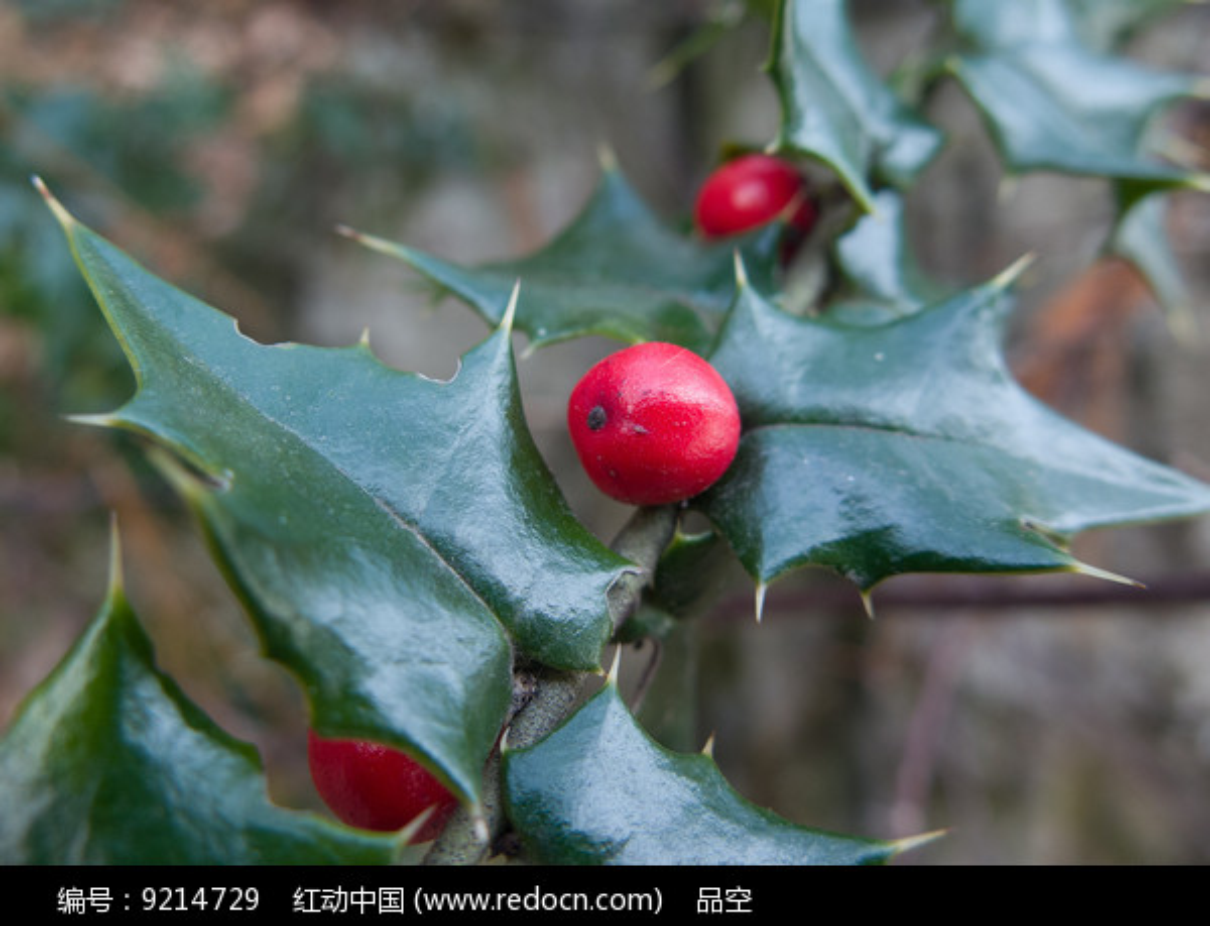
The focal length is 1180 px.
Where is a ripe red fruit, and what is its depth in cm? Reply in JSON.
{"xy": [654, 424], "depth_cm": 6.6}
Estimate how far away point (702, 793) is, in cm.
6.1
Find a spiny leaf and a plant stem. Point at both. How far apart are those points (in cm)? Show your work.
Spiny leaf: at (366, 515), depth ~ 5.8 cm
Plant stem: at (553, 690), depth ~ 6.3 cm
Gap in the image plane ~ 1.3 cm
Depth gap = 6.3 - 5.8 = 0.5 cm
Straight-line distance = sqrt(gap in the image plane**2 + depth gap**2) = sqrt(1.3**2 + 0.5**2) = 1.4 cm
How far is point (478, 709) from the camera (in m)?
0.057
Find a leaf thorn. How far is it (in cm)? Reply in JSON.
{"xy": [115, 557], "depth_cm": 5.5}
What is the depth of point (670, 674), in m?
0.075
